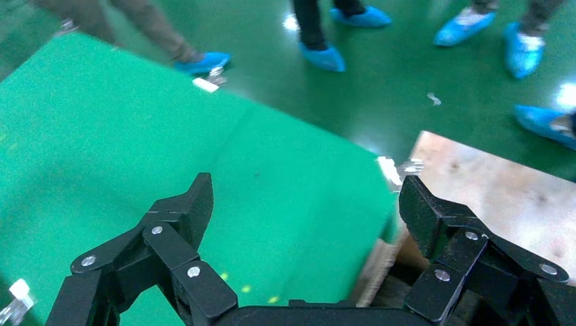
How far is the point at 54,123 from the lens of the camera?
0.845 meters

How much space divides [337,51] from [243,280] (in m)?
1.553

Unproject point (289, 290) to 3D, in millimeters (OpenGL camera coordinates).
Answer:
(-2, -215, -512)

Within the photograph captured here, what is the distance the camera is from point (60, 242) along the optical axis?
0.672 metres

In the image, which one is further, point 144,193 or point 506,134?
point 506,134

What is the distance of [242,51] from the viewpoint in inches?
76.19

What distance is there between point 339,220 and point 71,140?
2.472ft

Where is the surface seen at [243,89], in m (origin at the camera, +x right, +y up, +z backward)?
(-0.285, 0.472, -1.815)

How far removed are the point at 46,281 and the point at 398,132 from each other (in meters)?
1.412

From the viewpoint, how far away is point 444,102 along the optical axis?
4.812 ft

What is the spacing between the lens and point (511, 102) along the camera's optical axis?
138.7cm

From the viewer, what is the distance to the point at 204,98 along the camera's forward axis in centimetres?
73.7

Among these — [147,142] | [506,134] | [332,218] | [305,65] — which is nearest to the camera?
[332,218]

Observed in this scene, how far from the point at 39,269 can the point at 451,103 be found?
1668 millimetres

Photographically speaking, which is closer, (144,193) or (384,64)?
(144,193)

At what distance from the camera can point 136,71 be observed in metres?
0.848

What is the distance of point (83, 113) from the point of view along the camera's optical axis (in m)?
0.834

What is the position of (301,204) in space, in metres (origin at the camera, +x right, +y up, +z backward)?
(0.022, -0.072, -0.568)

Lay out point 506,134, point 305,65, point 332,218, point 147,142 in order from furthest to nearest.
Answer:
point 305,65, point 506,134, point 147,142, point 332,218

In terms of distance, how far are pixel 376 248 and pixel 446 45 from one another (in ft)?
4.956

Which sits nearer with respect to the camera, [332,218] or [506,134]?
[332,218]

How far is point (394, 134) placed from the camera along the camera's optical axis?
1.465 meters

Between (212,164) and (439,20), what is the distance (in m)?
1.659
